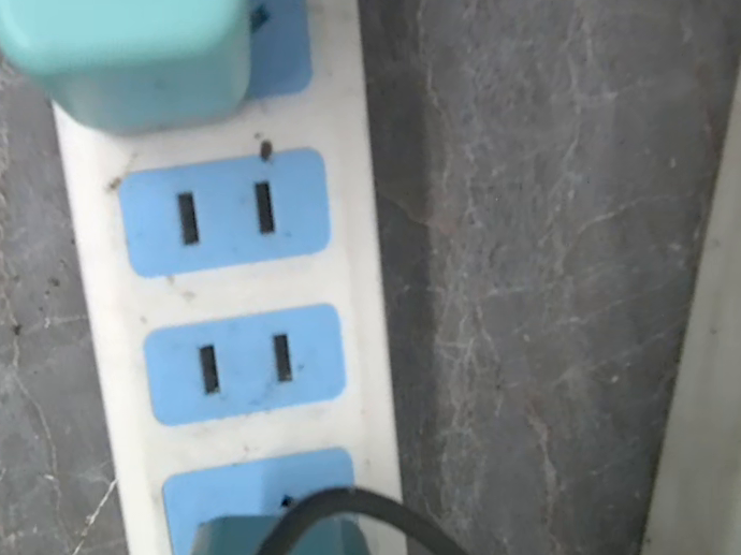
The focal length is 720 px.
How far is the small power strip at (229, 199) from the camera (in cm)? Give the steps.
Real size ≈ 5.0 cm
Edge pixels: (72, 214), (372, 186)
Size in pixels = √((372 − 72)² + (214 − 186)²) = 301 px
Distance = focal length × real size ÷ size in pixels = 720 × 5.0 ÷ 301 = 12.0 cm
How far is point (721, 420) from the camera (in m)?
0.14
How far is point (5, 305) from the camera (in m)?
0.15
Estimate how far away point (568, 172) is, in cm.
15.2
